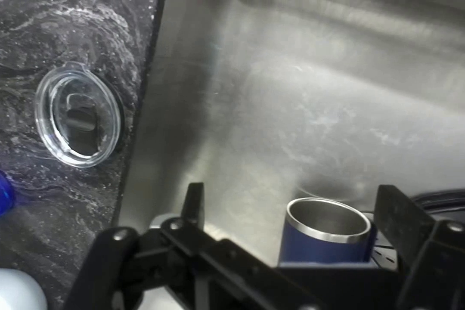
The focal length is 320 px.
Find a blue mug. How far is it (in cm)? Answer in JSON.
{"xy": [335, 241], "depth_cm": 30.3}
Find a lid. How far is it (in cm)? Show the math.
Position in the image: (79, 119)
Endpoints: (53, 69), (100, 161)
Apparent size = √((100 − 53)² + (161 − 69)²) = 103 px
True size ≈ 9.4 cm
Depth = focal length × true size ÷ apparent size = 320 × 9.4 ÷ 103 = 29.2 cm
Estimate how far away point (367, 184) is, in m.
0.367
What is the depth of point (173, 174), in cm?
42.4
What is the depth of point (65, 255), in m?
0.352
